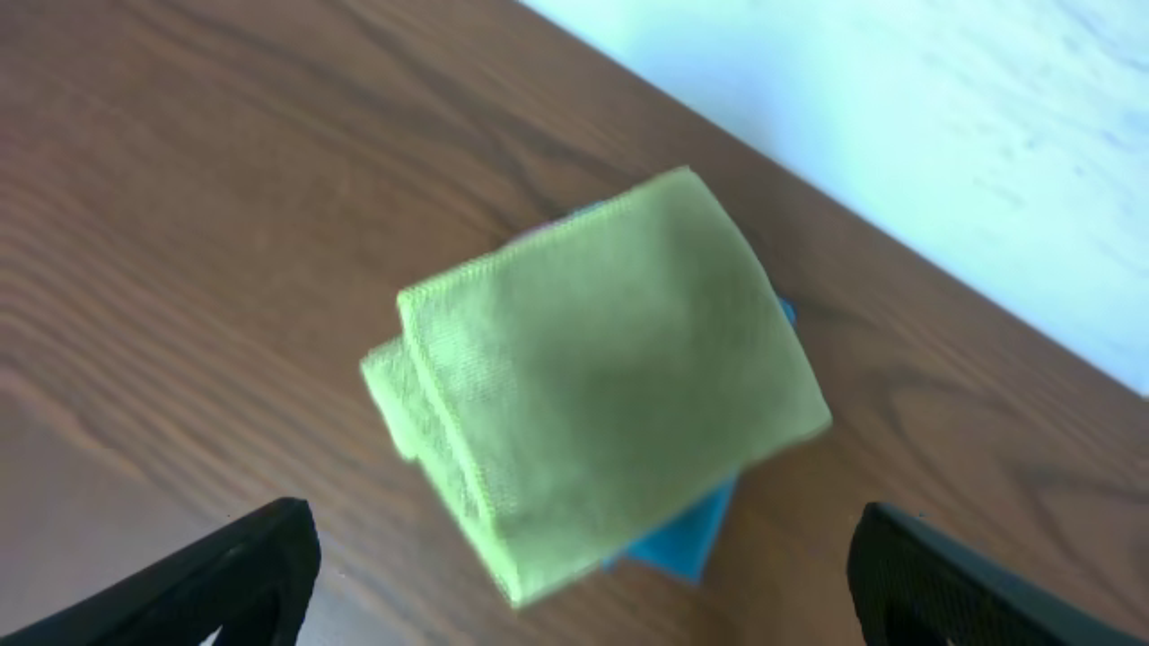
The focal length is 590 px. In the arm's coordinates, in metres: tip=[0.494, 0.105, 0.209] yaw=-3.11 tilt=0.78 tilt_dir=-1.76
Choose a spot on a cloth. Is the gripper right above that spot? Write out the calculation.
Cloth: at (593, 377)
Spot straight below the gripper: (505, 517)
Offset right in the image ≈ 0.029 m
Offset up in the image ≈ 0.049 m
Image right, in the arm's axes = (cos(yaw), sin(yaw)) = (cos(-3.11), sin(-3.11)) = (-1.000, -0.032)
Image up, in the arm's axes = (-sin(yaw), cos(yaw)) = (0.032, -1.000)
Move = offset right * image right + offset up * image up = 0.029 * (-1.000, -0.032) + 0.049 * (0.032, -1.000) = (-0.027, -0.050) m
New position = tip + move = (0.494, 0.105) + (-0.027, -0.050) = (0.467, 0.055) m
Length of the move = sqrt((-0.027)^2 + (-0.050)^2) = 0.057 m
Lined up (within 0.02 m)? 0.057 >= 0.02, so no
